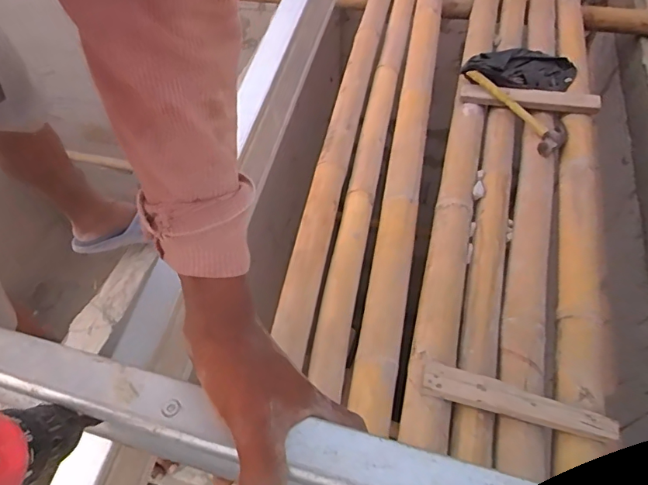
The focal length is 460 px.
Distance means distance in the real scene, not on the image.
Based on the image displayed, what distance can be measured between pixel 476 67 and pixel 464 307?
0.615 metres

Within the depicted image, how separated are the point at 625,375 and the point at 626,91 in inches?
35.13

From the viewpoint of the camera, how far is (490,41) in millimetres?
1329

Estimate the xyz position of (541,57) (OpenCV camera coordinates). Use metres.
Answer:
(0.534, -0.457, 1.179)

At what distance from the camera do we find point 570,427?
70.3 centimetres

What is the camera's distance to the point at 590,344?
0.801m

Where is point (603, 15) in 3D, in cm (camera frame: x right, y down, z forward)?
(93.1, -76.0, 161.1)

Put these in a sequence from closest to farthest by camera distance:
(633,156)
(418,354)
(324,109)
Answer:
(418,354), (633,156), (324,109)

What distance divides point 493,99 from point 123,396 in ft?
3.528

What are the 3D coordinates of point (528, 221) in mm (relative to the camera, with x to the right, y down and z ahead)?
(409, -41, 957)

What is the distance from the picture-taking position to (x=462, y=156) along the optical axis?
1062mm

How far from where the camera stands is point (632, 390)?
1.078m

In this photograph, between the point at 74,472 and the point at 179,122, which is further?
the point at 74,472

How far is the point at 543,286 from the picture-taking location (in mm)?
870

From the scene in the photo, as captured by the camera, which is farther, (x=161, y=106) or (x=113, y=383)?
(x=113, y=383)

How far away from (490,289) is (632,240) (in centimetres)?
65.0

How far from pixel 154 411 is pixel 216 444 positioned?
4.5 cm

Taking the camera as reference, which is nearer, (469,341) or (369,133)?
(469,341)

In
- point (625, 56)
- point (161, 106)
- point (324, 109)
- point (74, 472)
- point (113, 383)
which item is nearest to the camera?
point (161, 106)

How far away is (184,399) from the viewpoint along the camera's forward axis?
0.930 feet

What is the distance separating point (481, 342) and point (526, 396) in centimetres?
11.8

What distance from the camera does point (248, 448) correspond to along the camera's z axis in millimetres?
247

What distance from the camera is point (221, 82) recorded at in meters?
0.264
